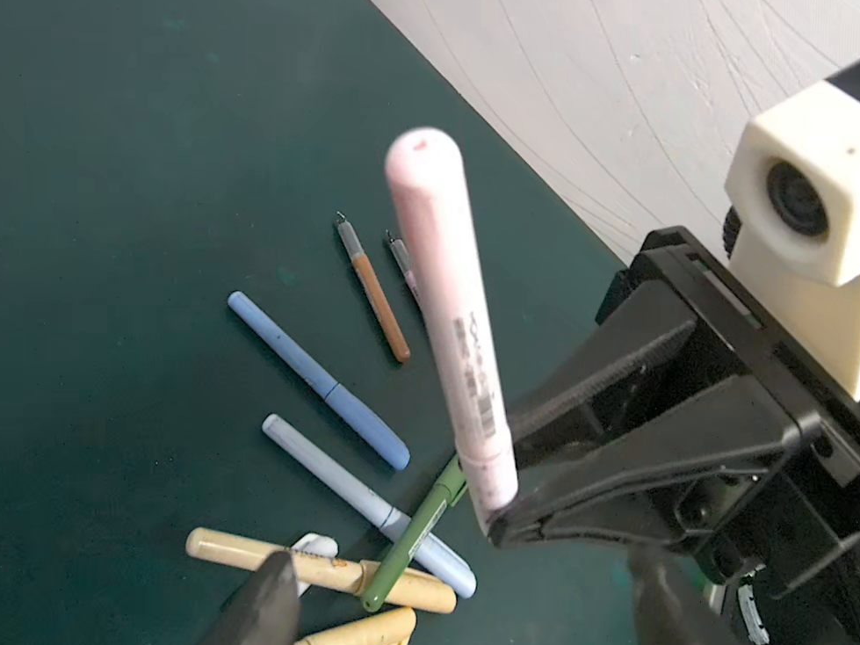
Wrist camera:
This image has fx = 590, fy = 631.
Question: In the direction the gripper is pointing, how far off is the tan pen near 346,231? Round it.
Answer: Still 13 in.

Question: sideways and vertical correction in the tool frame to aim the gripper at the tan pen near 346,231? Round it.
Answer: It's 3 in left and 4 in down.

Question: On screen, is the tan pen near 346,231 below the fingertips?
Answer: No.

